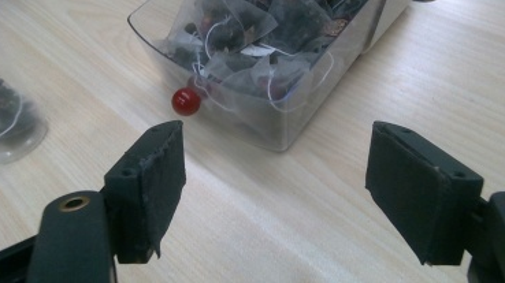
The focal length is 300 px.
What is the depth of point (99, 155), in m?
0.194
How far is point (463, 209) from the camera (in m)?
0.066
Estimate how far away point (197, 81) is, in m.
0.166
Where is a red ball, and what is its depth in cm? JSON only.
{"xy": [185, 97], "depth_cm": 17.6}
